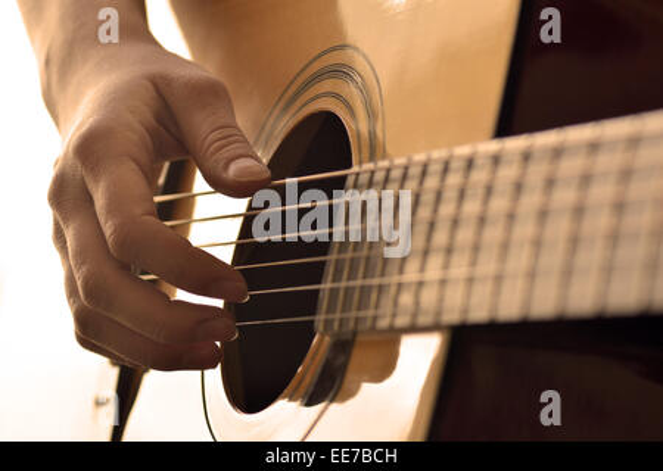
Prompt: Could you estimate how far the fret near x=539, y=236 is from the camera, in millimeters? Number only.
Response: 293

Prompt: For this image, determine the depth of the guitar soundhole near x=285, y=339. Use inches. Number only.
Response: 15.9

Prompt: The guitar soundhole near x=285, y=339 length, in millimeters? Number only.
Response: 107

